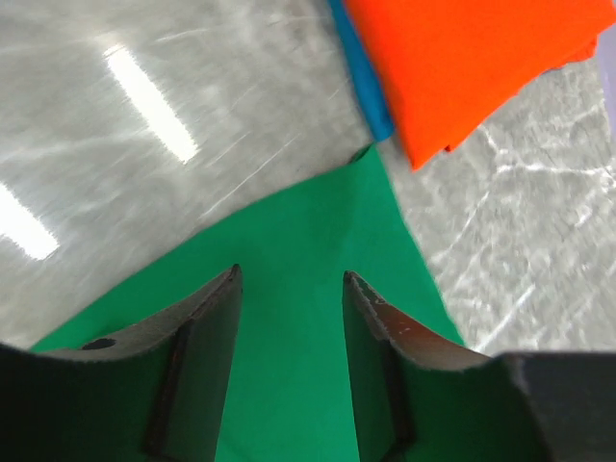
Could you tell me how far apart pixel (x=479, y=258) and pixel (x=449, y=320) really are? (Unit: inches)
2.6

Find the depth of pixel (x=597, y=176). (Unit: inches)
16.0

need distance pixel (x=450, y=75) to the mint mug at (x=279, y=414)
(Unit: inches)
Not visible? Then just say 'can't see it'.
can't see it

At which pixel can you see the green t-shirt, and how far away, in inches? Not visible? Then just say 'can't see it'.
(x=289, y=385), 11.5 inches

